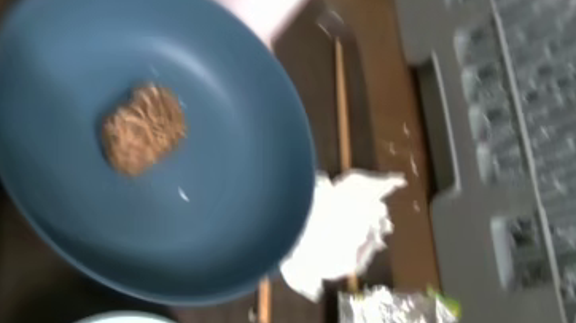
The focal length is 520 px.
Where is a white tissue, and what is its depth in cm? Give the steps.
Location: (341, 242)
Edge pixels: (315, 299), (367, 171)
Span in pixels = sqrt((367 - 315)**2 + (299 - 171)**2) = 138 px
Physical span ~ 11.0 cm
Depth = focal length * physical span / span in pixels = 520 * 11.0 / 138 = 41.4 cm
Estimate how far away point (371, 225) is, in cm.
39.7
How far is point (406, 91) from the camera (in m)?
0.527
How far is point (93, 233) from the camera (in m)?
0.292
